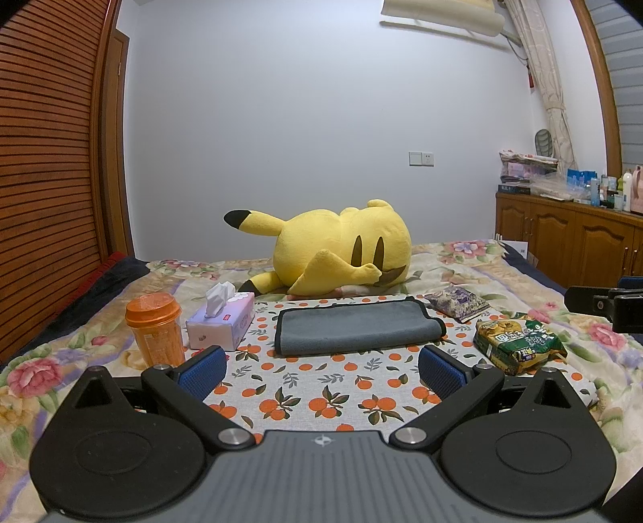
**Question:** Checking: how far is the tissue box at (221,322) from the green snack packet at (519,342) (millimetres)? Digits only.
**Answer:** 494

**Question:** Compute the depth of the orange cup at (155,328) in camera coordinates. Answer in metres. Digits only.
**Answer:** 0.337

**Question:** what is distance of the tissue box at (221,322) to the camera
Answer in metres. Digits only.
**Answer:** 0.487

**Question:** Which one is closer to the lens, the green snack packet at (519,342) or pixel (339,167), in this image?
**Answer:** green snack packet at (519,342)

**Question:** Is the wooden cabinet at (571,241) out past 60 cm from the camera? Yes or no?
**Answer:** yes

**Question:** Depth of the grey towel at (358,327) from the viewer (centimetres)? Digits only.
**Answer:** 55.1

